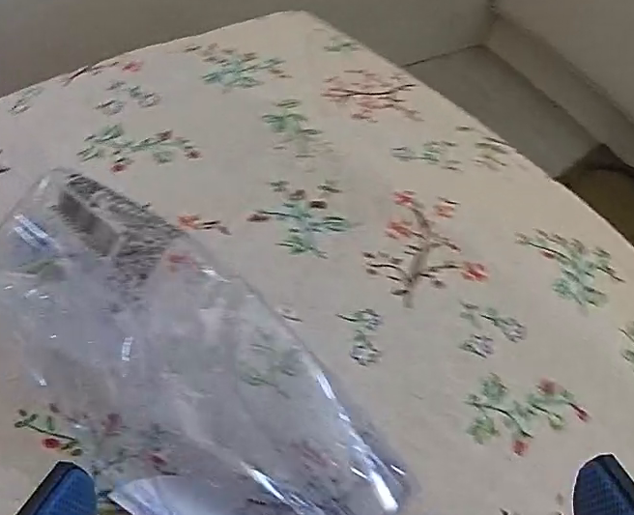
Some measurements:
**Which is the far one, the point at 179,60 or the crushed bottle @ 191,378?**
the point at 179,60

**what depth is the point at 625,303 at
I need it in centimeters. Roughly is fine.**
~26 centimeters

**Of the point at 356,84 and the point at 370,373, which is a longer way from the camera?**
the point at 356,84

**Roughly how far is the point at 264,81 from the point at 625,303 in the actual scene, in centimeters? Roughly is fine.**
~22 centimeters

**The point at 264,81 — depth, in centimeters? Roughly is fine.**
~31 centimeters

